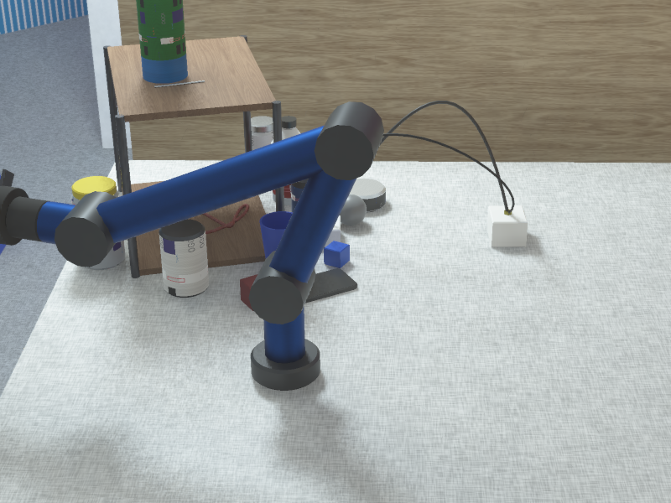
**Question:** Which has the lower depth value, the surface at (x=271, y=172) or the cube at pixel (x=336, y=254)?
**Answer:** surface at (x=271, y=172)

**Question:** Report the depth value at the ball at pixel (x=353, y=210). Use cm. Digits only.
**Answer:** 215

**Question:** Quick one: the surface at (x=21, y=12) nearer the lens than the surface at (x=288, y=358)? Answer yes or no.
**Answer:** no

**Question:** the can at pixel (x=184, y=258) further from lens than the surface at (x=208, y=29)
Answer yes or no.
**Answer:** no

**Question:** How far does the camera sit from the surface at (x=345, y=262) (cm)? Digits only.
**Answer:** 205

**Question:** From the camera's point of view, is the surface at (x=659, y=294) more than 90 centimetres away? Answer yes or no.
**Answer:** yes

